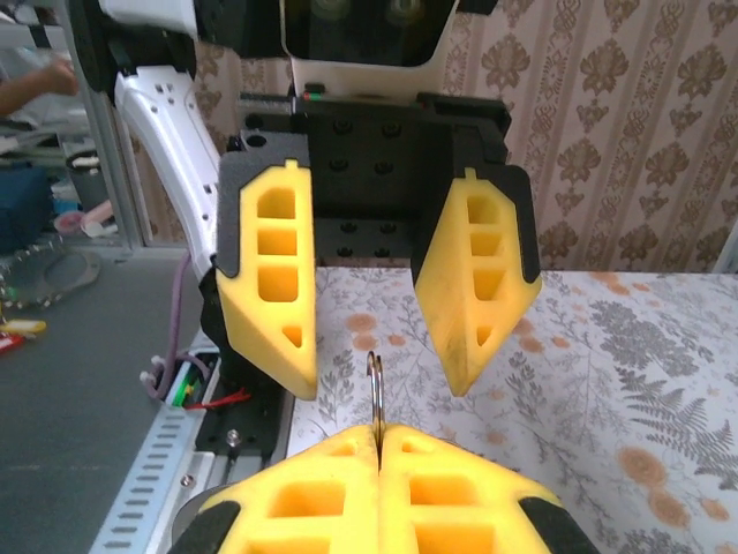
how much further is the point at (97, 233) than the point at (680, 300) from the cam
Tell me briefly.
The point at (97, 233) sits 11.2 cm further back.

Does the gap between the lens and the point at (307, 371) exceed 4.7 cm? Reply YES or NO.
YES.

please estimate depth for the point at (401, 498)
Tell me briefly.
Roughly 6.5 cm from the viewpoint.

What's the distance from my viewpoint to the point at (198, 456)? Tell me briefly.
I'd estimate 39.6 cm.

